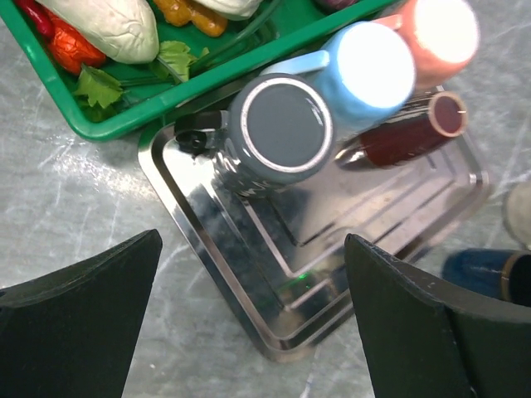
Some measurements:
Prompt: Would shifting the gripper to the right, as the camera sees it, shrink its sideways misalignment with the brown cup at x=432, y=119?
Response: Yes.

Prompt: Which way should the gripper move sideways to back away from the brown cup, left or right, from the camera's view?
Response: Left.

